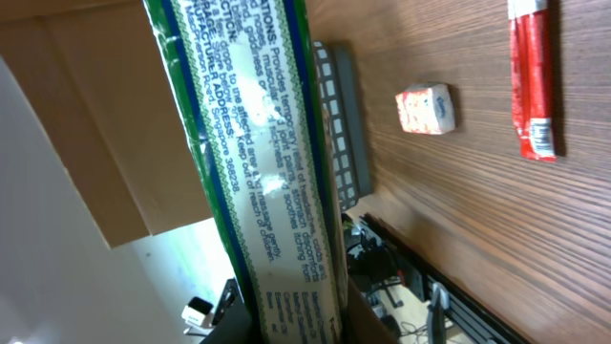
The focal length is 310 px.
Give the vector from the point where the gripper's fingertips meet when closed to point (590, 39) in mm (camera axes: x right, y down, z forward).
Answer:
(202, -127, 121)

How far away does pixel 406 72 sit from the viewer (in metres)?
0.423

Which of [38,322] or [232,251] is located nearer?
[232,251]

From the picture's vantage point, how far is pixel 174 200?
1031 mm

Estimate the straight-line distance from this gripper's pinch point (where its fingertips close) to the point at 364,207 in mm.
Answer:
660

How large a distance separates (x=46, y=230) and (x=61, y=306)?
514mm

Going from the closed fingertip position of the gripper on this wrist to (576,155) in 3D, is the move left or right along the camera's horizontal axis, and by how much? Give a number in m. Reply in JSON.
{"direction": "right", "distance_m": 0.220}

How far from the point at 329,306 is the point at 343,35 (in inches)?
22.74

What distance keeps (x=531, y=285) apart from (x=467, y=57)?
0.828ft

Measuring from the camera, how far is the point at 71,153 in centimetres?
92.7

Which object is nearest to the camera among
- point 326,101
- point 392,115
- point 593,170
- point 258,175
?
point 258,175

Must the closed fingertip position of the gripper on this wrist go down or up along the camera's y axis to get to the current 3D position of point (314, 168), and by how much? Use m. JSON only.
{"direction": "up", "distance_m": 0.035}

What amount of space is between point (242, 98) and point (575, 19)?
28.3 cm

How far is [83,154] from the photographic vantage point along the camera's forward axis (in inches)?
36.76

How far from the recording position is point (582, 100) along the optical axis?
231 mm

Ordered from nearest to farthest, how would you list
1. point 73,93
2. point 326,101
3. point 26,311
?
point 326,101 < point 73,93 < point 26,311

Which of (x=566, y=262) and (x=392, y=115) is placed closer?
(x=566, y=262)

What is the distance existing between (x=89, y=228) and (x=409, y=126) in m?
1.964

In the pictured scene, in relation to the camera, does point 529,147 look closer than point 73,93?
Yes

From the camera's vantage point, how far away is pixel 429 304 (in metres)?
0.501

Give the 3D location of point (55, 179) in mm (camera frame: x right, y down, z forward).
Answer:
(-1314, 44, 1632)

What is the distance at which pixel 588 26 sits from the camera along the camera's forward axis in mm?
214

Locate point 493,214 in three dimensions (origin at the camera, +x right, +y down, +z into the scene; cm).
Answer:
(21.7, 5.0, 35.1)

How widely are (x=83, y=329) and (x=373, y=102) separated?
234.9 cm

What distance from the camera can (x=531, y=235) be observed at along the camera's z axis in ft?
1.019

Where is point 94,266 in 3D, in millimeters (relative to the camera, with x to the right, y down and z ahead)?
(-1245, 571, 1839)

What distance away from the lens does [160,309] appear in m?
2.057
